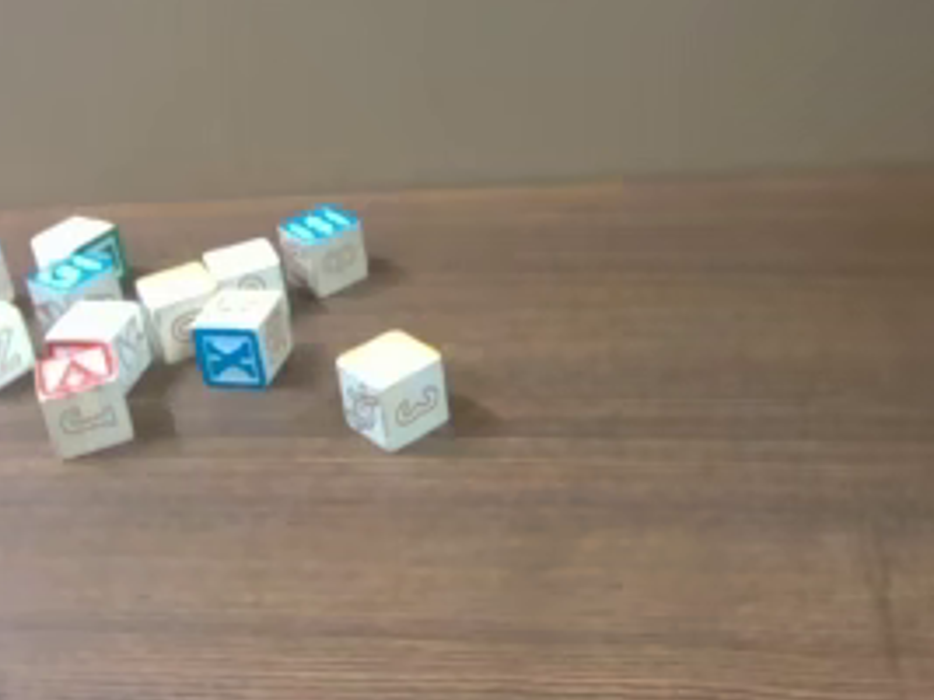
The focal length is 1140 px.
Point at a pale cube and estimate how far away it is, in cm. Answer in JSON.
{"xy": [173, 292], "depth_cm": 48.6}
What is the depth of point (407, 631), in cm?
33.8
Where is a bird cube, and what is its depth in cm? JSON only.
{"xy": [243, 327], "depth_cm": 45.7}
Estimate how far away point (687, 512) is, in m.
0.38
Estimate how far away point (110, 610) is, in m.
0.36
